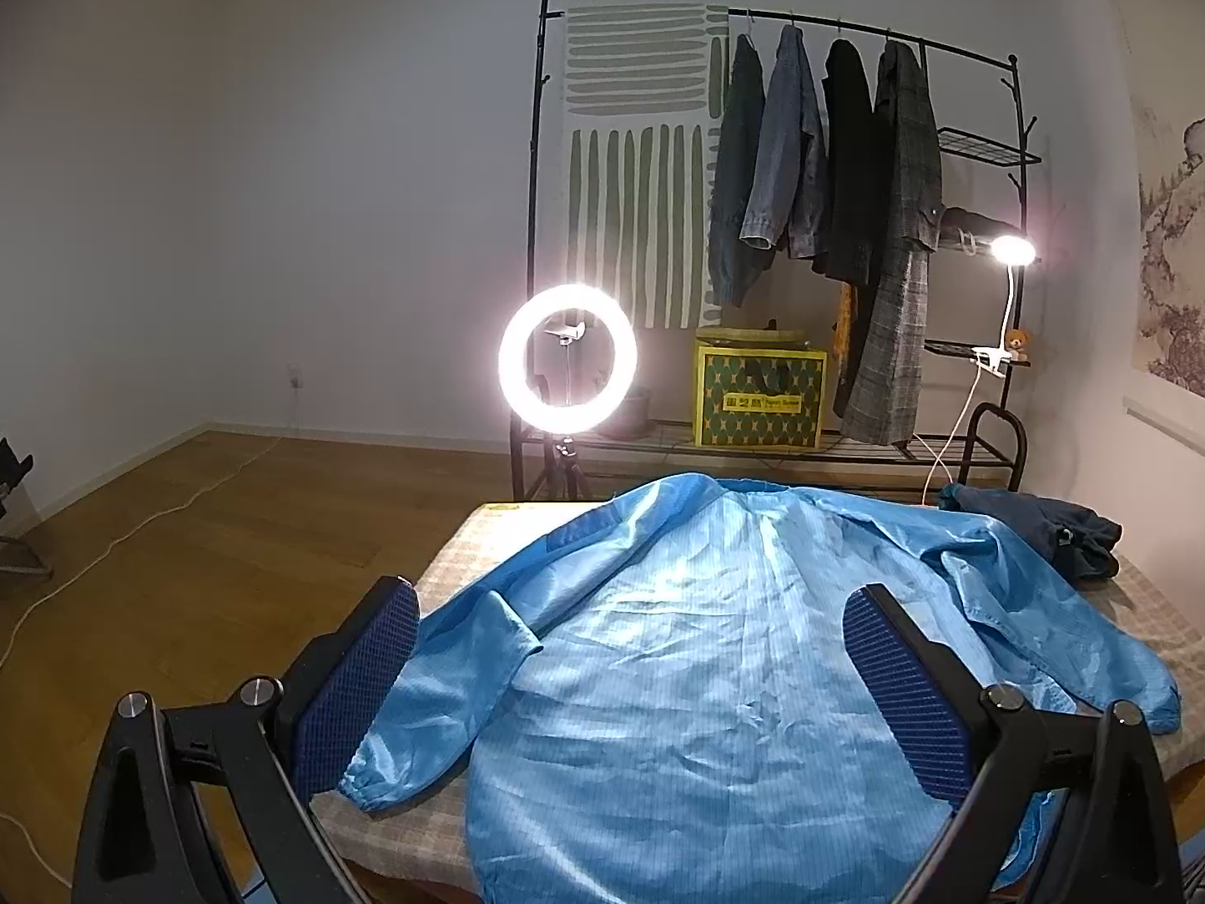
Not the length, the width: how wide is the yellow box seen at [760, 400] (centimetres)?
My estimate is 33.2 cm.

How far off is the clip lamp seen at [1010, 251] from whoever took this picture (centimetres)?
Its depth is about 91.8 cm.

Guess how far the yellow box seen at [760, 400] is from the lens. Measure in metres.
The depth is 1.291 m.

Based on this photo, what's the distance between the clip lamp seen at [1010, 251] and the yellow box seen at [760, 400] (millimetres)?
~767 mm

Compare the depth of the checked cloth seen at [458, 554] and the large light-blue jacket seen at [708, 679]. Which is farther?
My answer is the checked cloth.

